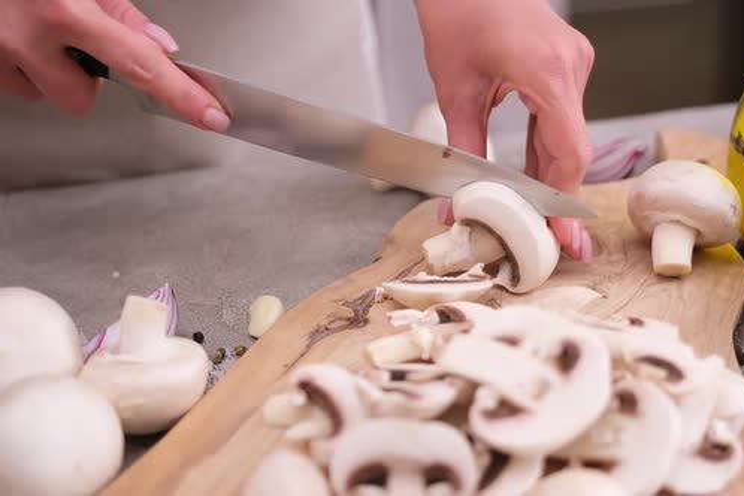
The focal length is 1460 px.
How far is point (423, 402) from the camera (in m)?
0.484
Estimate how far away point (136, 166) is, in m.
0.729
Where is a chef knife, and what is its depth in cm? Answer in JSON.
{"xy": [345, 142], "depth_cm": 59.5}
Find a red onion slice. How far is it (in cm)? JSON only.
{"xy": [114, 329], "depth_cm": 57.7}
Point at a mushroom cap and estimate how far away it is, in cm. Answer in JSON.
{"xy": [150, 383], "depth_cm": 52.7}
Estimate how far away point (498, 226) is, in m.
0.584
